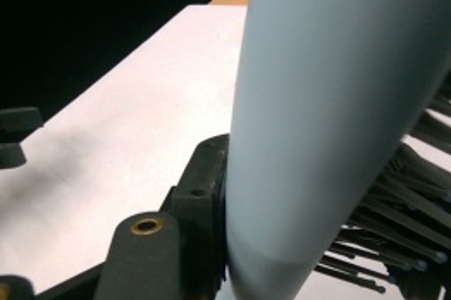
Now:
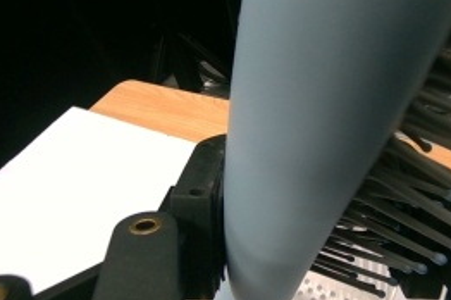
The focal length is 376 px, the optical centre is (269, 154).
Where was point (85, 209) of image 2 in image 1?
[203, 56]
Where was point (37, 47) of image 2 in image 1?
[152, 1]
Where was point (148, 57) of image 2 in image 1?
hidden
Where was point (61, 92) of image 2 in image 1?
hidden
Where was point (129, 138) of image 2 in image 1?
[236, 14]
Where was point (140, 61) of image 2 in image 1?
hidden
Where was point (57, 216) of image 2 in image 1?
[183, 63]
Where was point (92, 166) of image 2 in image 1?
[207, 33]
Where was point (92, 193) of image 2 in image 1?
[208, 47]
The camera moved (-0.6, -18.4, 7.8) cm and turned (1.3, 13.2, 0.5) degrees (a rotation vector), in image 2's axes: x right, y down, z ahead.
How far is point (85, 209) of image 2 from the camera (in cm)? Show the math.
In image 1: (203, 56)
Lens distortion: small
Without the rotation = (203, 56) rotated by (-1.3, -13.2, -0.5) degrees = (108, 59)
Shift in y = 59 - 209 = -150 px
Pixels from centre = 59 - 154 = -95 px
Depth = (focal length * move down - pixels from centre * move ahead) / shift = (376 * (-18.4) - (-95) * 7.8) / (-150) = (-6918.4 - (-741)) / (-150) = -6177.4 / (-150) = 41.2 cm
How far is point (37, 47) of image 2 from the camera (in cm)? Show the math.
In image 1: (152, 1)
Lens distortion: small
Without the rotation = (152, 1) rotated by (-1.3, -13.2, -0.5) degrees = (48, -3)
Shift in y = -3 - 47 = -50 px
Pixels from centre = -3 - 154 = -157 px
Depth = (focal length * move down - pixels from centre * move ahead) / shift = (376 * (-18.4) - (-157) * 7.8) / (-50) = (-6918.4 - (-1224.6)) / (-50) = -5693.8 / (-50) = 113.9 cm
